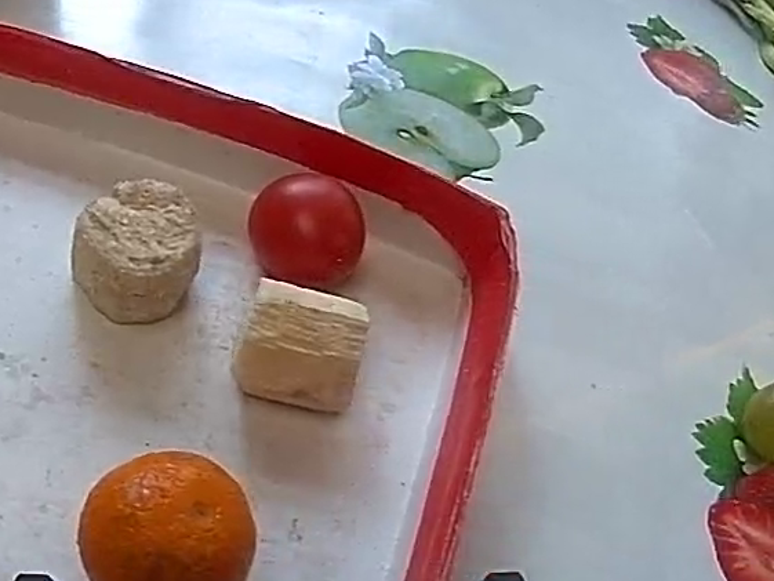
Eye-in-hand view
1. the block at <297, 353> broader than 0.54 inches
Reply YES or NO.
YES
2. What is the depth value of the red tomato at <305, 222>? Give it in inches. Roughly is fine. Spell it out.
nine inches
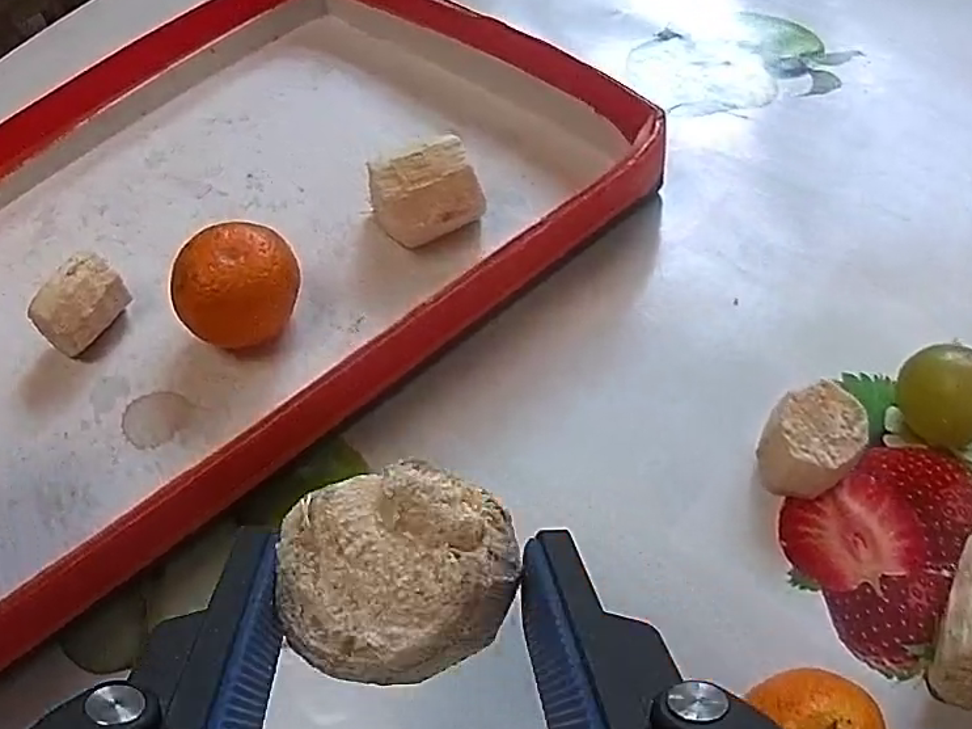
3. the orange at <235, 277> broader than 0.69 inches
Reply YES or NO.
YES
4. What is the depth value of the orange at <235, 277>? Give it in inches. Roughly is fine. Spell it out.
eight inches
